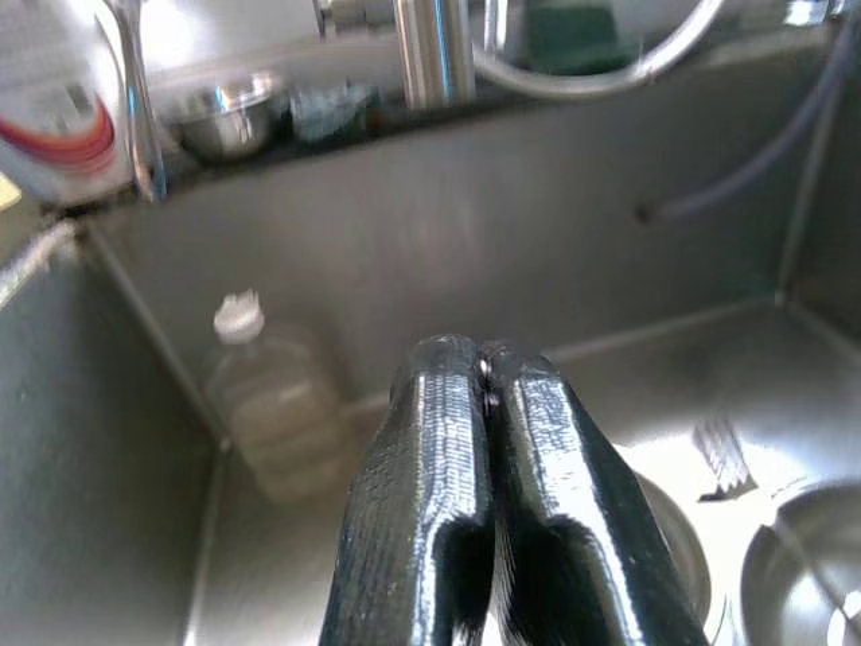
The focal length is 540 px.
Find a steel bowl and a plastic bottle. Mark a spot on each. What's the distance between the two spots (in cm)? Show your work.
Steel bowl: pixel (222, 124), depth: about 31.6 cm
Plastic bottle: pixel (273, 396), depth: about 34.9 cm
Offset across the image: about 16.6 cm
Depth offset = 34.9 - 31.6 = 3.3 cm
Straight-line distance = sqrt(offset across the image^2 + depth offset^2) = sqrt(16.6^2 + 3.3^2) = 16.9 cm
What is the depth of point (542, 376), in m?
0.076
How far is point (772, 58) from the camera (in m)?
0.352
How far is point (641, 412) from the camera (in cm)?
40.4
